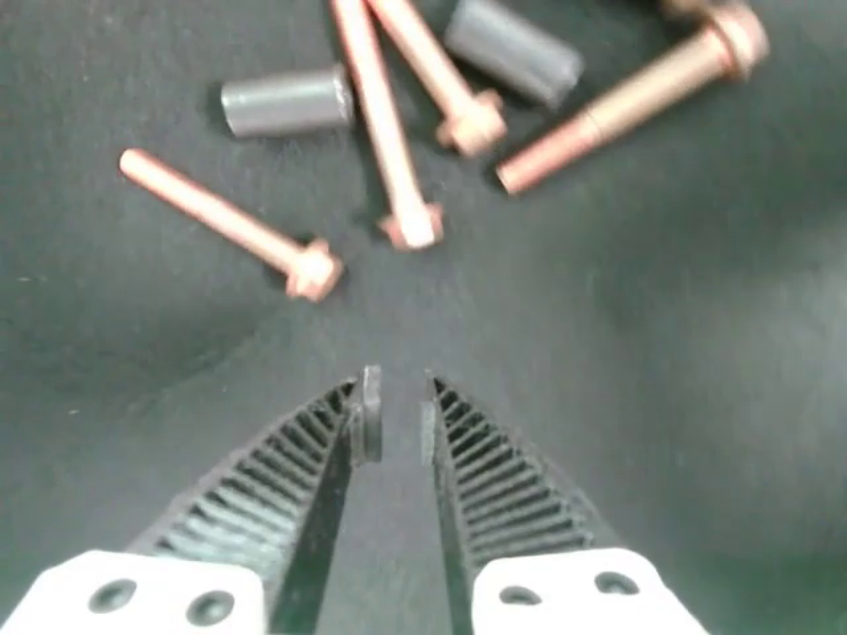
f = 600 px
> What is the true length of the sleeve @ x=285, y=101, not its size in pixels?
Somewhere around 1.4 in.
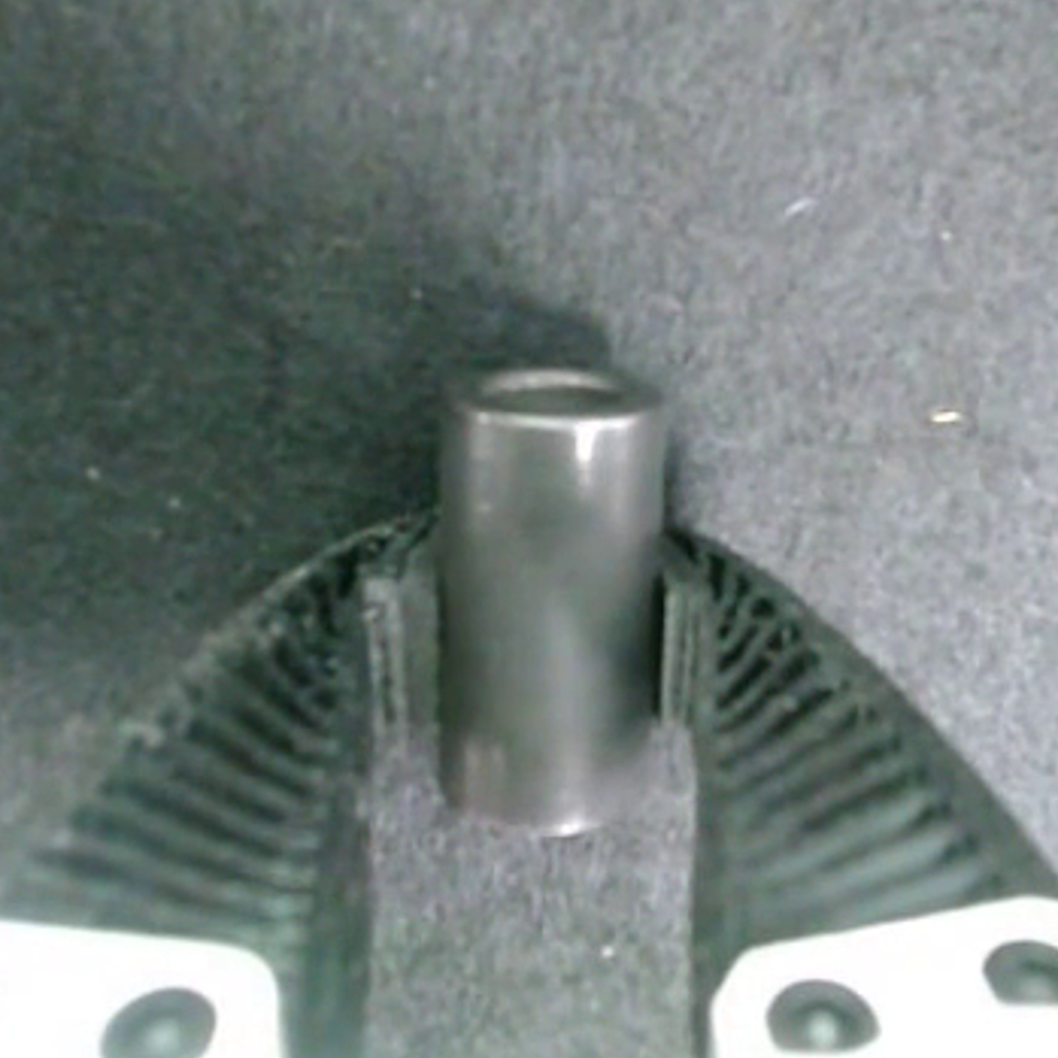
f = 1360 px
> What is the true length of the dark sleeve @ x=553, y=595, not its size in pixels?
Somewhere around 1.6 in.
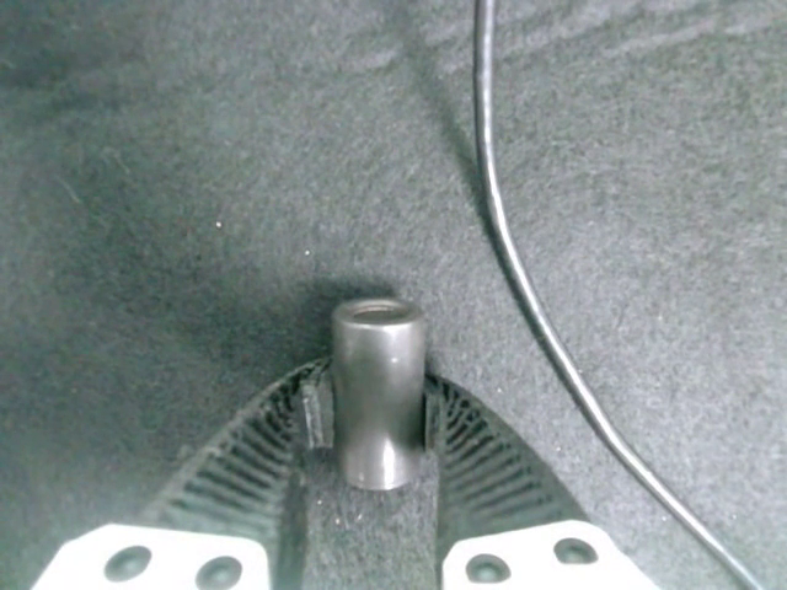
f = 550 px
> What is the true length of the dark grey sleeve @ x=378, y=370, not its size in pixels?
Somewhere around 1.5 in.
